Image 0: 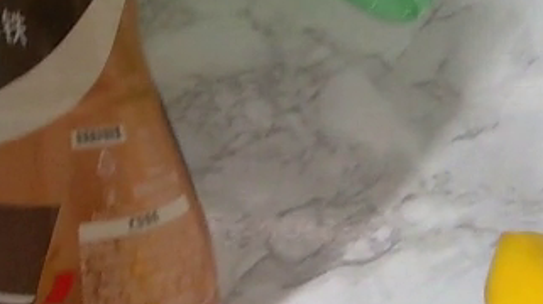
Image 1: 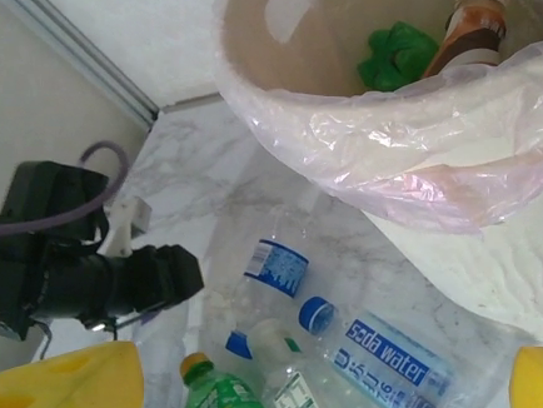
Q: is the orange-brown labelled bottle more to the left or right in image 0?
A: left
